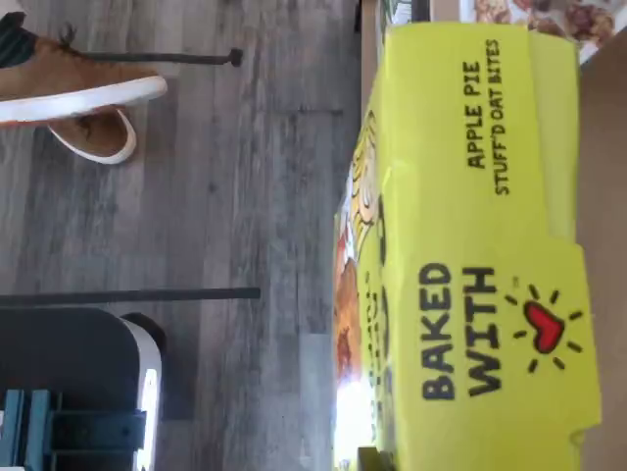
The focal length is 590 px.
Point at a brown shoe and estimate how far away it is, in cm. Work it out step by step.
Position in the image: (103, 137)
Edges: (67, 146), (134, 132)
Span in the image = sqrt((134 - 67)^2 + (146 - 132)^2) = 68 px
Physical span: about 11.9 cm
Distance = focal length * physical span / span in the image = 590 * 11.9 / 68 = 103.2 cm
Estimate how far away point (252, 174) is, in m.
1.097
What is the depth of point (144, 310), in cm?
102.9
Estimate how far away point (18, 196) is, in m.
1.082
